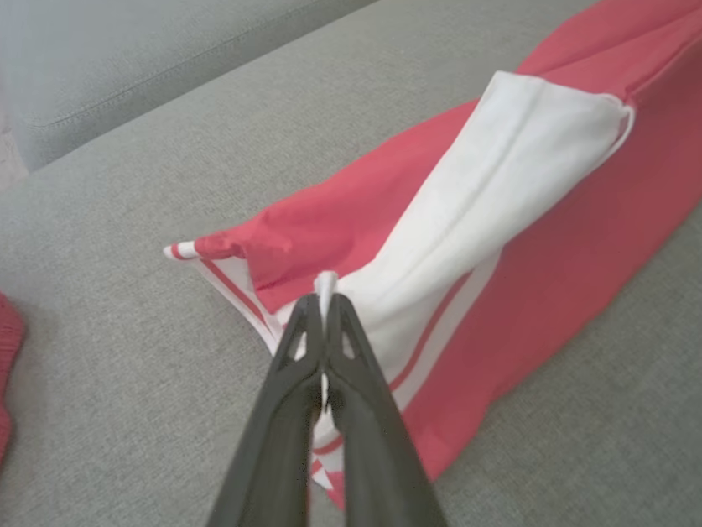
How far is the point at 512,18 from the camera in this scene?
1.114 ft

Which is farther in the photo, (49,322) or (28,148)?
(28,148)

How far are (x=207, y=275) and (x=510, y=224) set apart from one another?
5.43 inches

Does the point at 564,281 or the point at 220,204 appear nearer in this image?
the point at 564,281

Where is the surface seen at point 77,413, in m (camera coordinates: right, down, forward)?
(-0.128, 0.070, 0.180)

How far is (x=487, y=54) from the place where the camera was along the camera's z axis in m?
0.308

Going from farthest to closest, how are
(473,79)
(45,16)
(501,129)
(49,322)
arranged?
(45,16)
(473,79)
(49,322)
(501,129)

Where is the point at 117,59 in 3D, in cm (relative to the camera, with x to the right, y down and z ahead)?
(-29.1, -25.5, 48.8)

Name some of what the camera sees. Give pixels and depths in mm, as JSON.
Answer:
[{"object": "garment", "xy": [540, 203], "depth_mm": 138}]

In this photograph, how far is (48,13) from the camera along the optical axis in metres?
0.615

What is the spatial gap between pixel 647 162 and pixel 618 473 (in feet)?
0.498

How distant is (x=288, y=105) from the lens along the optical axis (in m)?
0.307

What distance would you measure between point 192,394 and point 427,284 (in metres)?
0.120

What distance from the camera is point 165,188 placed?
0.880 ft

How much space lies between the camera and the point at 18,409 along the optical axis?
0.603ft

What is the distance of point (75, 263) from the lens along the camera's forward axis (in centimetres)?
23.8

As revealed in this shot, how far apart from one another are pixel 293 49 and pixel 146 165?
18.9 cm

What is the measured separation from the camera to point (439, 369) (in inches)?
6.42
